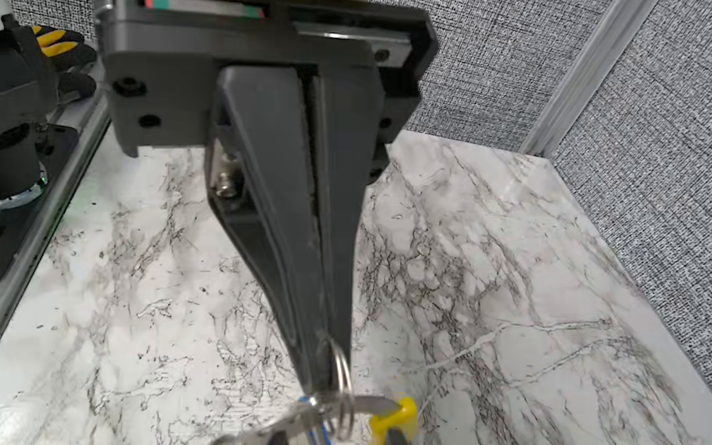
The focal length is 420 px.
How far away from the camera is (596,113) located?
742 millimetres

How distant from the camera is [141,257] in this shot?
1.278ft

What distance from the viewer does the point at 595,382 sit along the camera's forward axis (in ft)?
1.502

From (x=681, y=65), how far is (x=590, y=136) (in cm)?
16.0

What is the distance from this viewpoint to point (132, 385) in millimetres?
314

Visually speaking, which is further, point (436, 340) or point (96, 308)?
point (436, 340)

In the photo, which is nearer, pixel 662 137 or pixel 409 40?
pixel 409 40

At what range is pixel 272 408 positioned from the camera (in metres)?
0.335

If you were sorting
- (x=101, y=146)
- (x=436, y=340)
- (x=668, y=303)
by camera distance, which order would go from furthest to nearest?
1. (x=668, y=303)
2. (x=101, y=146)
3. (x=436, y=340)

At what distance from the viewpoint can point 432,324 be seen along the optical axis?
44.2 centimetres

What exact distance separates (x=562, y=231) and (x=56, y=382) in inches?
24.65

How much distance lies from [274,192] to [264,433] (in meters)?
0.068

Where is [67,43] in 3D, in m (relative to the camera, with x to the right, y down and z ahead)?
(-0.382, -0.222, 0.539)

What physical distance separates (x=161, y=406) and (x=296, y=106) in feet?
0.933

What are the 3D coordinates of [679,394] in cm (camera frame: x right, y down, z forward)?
(35.3, 17.6, 48.4)

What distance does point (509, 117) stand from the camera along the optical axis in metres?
0.810

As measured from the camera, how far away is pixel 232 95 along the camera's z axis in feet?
0.342

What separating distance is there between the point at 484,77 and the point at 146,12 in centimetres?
72.7

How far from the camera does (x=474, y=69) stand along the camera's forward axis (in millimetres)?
736

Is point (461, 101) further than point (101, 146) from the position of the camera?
Yes

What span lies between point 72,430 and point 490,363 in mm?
359

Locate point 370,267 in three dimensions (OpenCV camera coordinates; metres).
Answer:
(0.015, 0.046, 0.471)

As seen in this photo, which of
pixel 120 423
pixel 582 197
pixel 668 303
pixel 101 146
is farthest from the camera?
pixel 582 197
